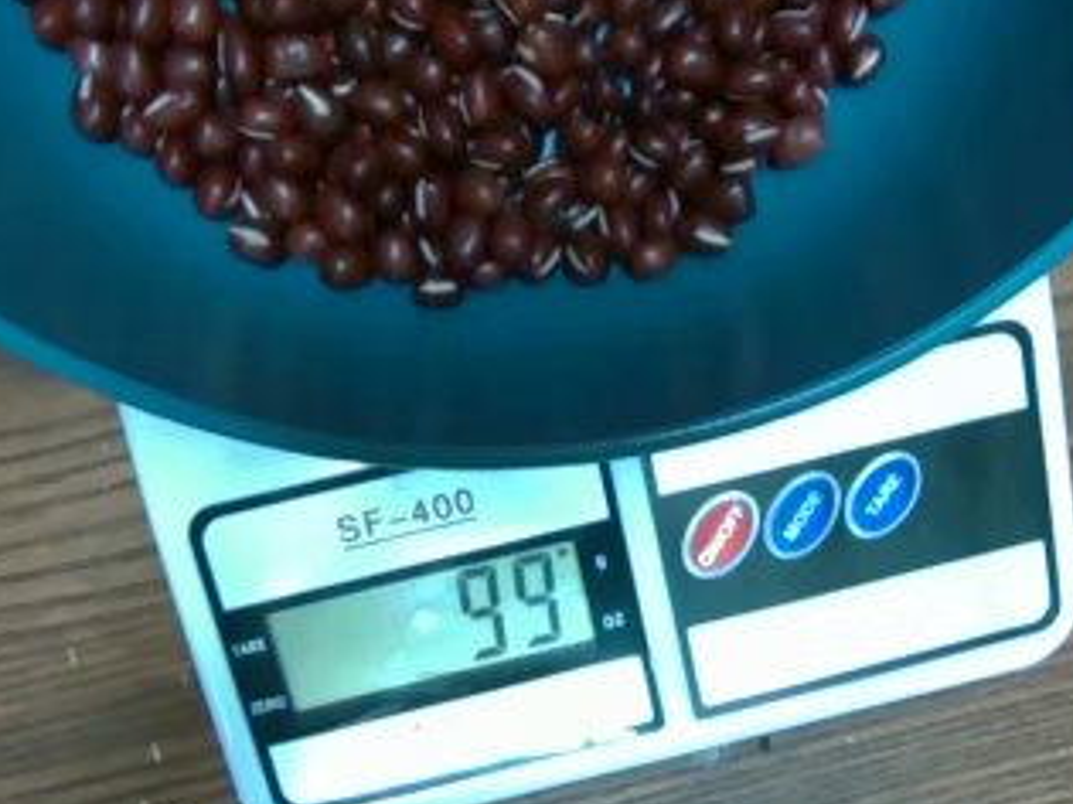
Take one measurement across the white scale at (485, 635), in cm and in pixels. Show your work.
Physical span ≈ 15.3 cm
Edges: (184, 632), (1071, 507)
Span in pixels = √((1071 − 184)² + (632 − 507)²) = 896 px
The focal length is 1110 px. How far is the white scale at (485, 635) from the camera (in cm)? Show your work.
Depth = focal length × physical span / span in pixels = 1110 × 15.3 / 896 = 19.0 cm
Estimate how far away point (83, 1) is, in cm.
13.9
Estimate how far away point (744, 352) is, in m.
0.121
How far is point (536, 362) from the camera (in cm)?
13.9
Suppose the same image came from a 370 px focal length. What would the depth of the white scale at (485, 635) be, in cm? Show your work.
Depth = focal length × physical span / span in pixels = 370 × 15.3 / 896 = 6.3 cm
